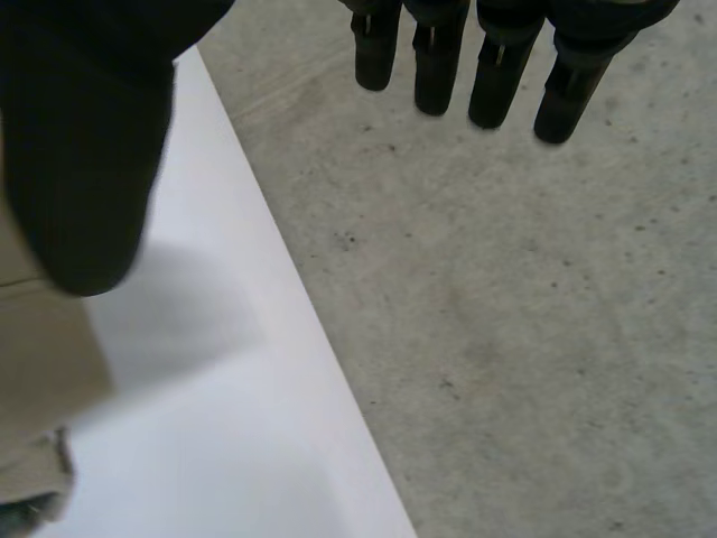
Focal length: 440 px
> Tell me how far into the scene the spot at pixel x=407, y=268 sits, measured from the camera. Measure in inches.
The camera is 20.4 inches from the spot at pixel x=407, y=268.
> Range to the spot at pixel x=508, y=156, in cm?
That's 49.8 centimeters.
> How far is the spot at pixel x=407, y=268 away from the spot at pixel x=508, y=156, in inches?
About 6.7 inches.
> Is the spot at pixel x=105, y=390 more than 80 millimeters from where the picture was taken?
yes
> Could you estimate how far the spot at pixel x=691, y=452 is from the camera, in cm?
It's about 46.0 centimeters away.
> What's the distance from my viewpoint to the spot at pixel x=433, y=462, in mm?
That's 510 millimeters.
